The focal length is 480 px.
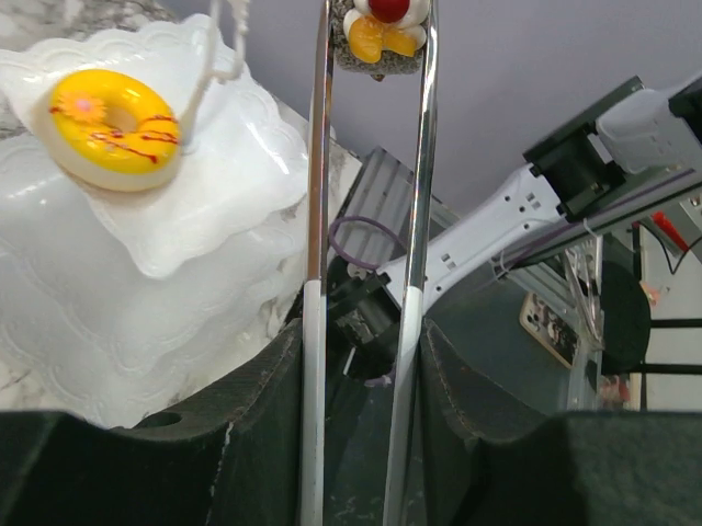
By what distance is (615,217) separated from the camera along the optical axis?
617 mm

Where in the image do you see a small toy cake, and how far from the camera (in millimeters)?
(386,31), 141 millimeters

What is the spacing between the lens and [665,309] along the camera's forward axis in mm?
2185

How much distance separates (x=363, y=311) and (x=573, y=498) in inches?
17.75

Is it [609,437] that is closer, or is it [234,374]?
[609,437]

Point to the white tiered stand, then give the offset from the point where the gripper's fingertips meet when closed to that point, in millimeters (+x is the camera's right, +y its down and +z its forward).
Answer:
(229, 192), offset (-79, -65, 154)

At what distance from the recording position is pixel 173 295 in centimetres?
38.8

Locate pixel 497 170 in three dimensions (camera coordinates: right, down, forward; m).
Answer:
(0.228, -0.144, 0.723)

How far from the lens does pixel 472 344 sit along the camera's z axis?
73.0 cm

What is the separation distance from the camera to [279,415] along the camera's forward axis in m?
0.095

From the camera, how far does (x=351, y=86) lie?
0.686 metres

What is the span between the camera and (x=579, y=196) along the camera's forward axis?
457 mm

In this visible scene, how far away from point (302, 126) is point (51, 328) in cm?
41.4

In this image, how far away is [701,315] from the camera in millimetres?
1996

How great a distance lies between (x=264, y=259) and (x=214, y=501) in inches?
14.89

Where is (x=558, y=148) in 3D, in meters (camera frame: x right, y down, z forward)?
(0.206, -0.113, 0.455)

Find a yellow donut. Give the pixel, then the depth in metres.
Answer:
(113, 123), 0.257 metres

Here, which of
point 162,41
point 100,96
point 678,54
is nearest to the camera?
point 100,96

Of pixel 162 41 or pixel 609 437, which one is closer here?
pixel 609 437

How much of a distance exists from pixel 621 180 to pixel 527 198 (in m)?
0.094
